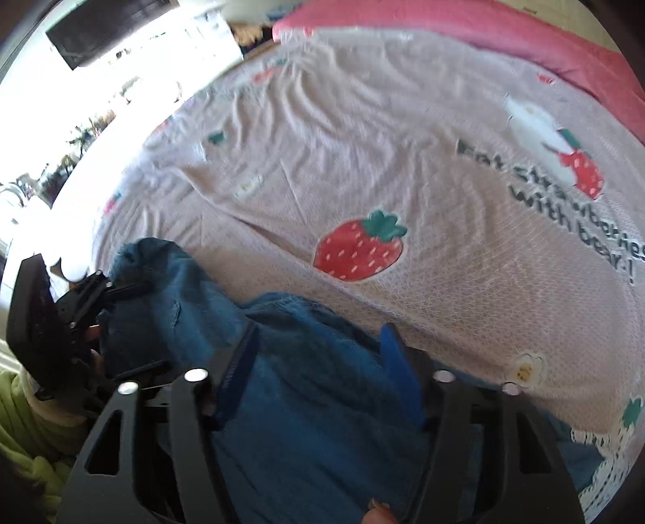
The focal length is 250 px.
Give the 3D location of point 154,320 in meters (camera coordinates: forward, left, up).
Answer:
(0.185, 0.151, -0.049)

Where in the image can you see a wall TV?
[100,28]

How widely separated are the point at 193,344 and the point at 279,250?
102mm

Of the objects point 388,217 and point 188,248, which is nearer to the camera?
point 388,217

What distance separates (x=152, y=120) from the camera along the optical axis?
3.147ft

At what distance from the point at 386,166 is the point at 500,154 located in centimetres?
12.1

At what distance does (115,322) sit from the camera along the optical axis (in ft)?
0.567

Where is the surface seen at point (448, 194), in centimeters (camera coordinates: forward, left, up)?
(17.9, -10.6, 5.9)

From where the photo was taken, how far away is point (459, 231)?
0.537ft

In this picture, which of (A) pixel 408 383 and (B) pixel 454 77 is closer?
(A) pixel 408 383

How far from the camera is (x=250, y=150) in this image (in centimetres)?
28.7

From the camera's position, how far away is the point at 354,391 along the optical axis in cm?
12.4

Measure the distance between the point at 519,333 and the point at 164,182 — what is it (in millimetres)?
476

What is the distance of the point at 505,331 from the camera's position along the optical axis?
0.408 ft

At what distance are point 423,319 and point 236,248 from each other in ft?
0.548

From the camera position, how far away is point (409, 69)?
0.897ft

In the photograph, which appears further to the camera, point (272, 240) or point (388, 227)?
point (272, 240)

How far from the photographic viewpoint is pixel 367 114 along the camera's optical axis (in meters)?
0.249
